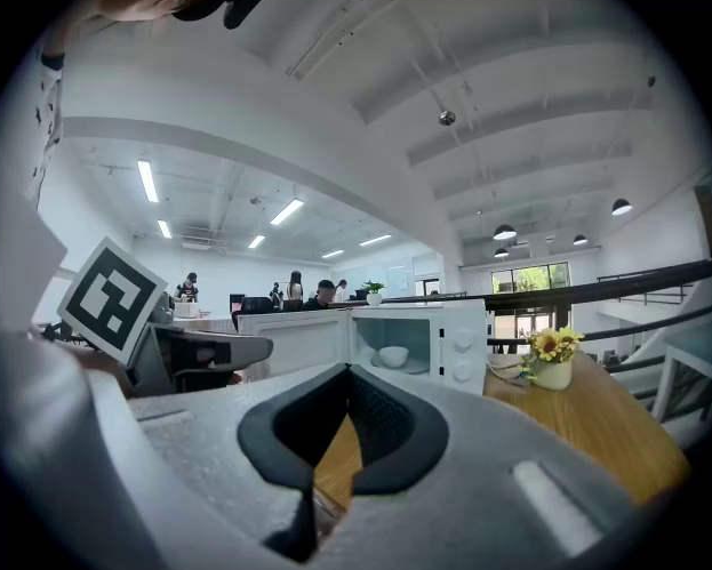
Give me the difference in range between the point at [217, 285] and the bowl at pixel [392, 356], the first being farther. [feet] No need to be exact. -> 13 ft
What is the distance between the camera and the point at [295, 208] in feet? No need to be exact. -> 10 ft
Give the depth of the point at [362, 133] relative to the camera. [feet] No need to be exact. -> 6 ft
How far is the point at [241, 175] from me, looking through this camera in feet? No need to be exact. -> 8 ft
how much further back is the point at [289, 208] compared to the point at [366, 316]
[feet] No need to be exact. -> 8 ft
